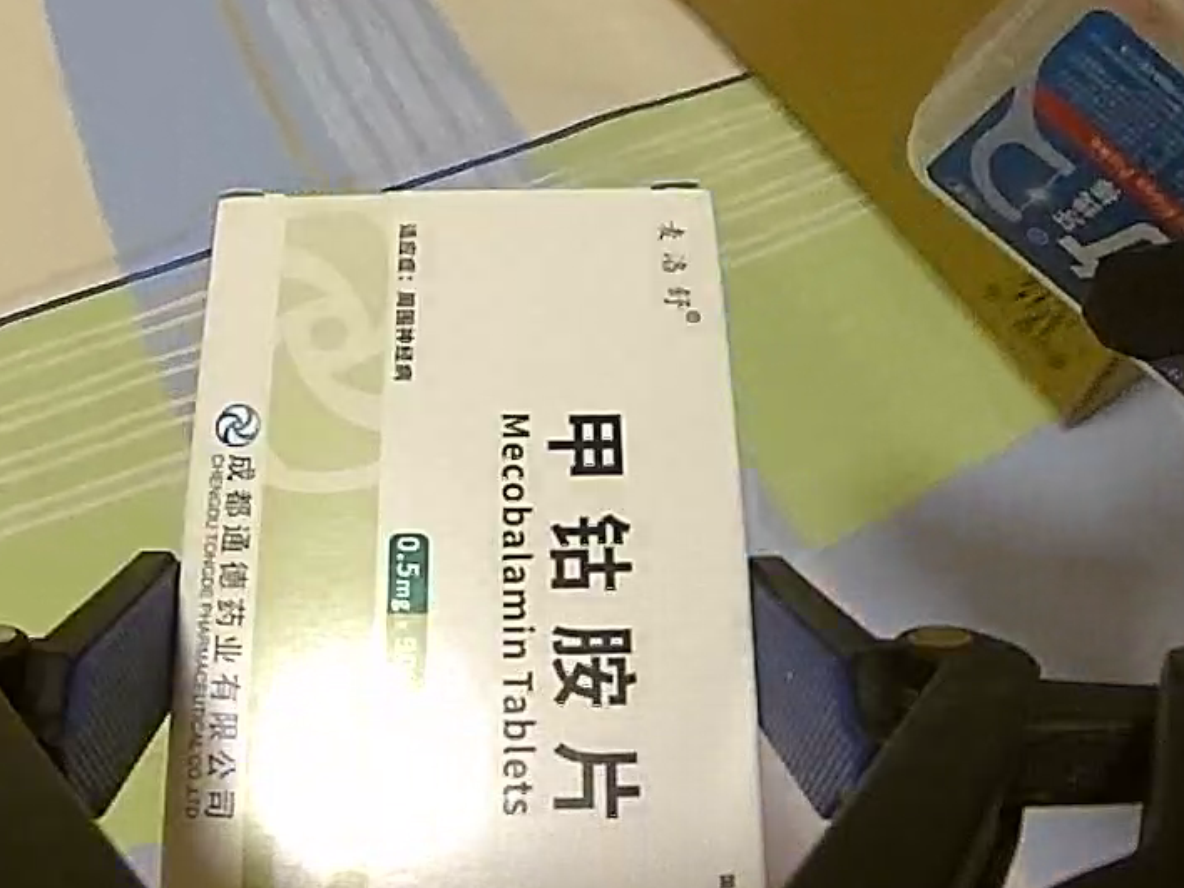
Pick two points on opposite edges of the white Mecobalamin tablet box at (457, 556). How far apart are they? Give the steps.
Physical span ≈ 6.8 cm
Edge pixels: (185, 541), (748, 572)
Span in pixels = √((748 - 185)² + (572 - 541)²) = 564 px
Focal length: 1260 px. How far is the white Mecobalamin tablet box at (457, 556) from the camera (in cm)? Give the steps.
Depth = focal length × physical span / span in pixels = 1260 × 6.8 / 564 = 15.2 cm
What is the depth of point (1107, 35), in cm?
14.9
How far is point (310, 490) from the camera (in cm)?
15.2
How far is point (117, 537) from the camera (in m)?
0.333
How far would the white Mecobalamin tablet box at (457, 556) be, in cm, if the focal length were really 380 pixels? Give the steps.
Depth = focal length × physical span / span in pixels = 380 × 6.8 / 564 = 4.6 cm
